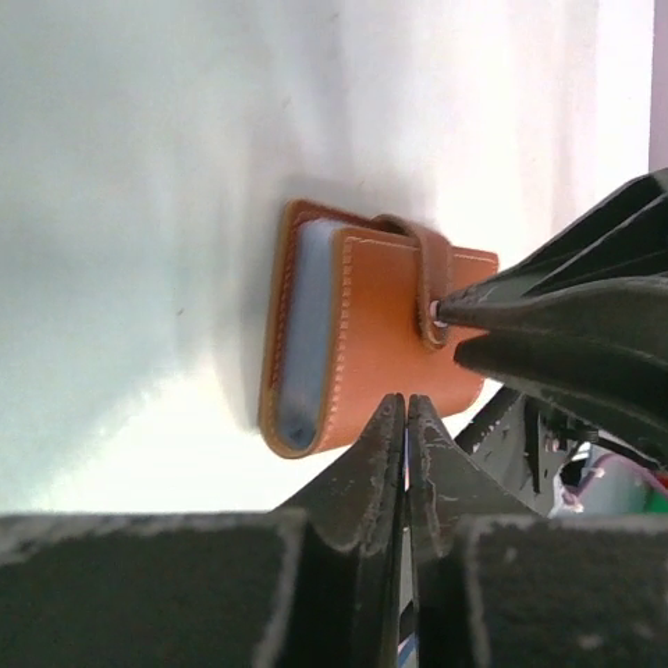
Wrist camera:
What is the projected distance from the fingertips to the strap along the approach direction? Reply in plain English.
Along the tool axis, the strap sits beyond the tool tip by 7.3 cm.

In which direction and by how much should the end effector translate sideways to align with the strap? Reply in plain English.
Centering the tool tip on the strap calls for a sideways translation of 0.9 cm right.

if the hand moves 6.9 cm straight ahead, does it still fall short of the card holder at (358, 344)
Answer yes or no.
no

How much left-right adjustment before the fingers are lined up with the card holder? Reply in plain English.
Seen from the wrist camera, the card holder is offset from the fingertips by 1.4 cm left.

